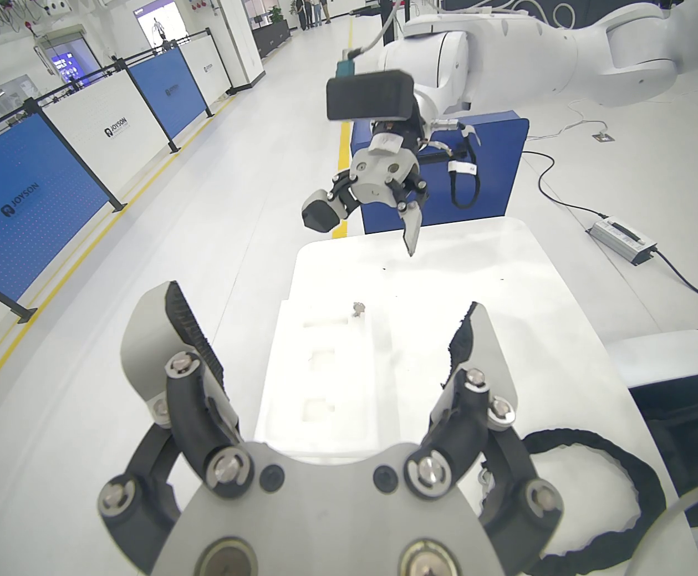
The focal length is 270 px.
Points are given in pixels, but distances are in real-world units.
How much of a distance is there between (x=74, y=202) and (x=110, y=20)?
427.5cm

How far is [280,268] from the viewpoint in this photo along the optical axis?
1625mm

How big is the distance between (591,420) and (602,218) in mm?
1611

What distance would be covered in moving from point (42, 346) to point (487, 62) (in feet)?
8.644

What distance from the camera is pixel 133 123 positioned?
292.9 centimetres

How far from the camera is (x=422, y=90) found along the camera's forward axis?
28.6 cm

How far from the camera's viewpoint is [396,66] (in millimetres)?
311

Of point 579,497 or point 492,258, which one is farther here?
point 492,258

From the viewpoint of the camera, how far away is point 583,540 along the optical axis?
295 millimetres

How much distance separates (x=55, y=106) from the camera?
205.9 cm

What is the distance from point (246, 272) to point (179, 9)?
18.824 feet

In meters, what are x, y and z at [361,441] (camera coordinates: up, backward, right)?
(-0.225, -0.384, 0.018)

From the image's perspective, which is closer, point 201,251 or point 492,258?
point 492,258

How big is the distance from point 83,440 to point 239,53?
250.27 inches

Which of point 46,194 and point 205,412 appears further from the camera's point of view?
point 46,194

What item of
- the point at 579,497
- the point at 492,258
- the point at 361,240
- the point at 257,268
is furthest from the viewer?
the point at 257,268

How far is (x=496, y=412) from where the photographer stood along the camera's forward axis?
79mm

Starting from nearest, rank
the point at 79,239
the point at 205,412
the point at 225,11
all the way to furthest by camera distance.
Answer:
the point at 205,412
the point at 79,239
the point at 225,11

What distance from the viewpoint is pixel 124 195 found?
285.2 centimetres

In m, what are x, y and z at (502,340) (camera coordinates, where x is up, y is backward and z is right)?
(-0.096, -0.492, 0.279)

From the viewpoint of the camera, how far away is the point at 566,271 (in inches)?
50.81

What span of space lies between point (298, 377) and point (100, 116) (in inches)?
151.74

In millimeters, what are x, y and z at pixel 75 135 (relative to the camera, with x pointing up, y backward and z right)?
(1511, -2262, -2683)
